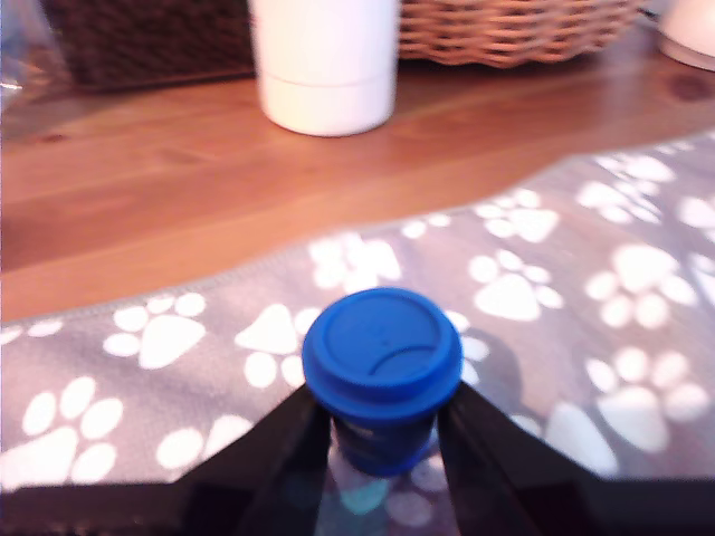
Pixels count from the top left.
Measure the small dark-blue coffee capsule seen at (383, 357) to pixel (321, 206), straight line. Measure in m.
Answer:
0.125 metres.
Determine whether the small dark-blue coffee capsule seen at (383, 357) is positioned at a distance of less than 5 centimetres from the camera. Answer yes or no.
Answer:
No.
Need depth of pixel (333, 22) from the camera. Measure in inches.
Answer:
8.7 inches.
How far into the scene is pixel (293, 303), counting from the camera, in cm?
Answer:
16.7 centimetres.
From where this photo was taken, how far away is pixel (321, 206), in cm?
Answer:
21.4 centimetres.
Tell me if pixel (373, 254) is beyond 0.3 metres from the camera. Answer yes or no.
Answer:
No.
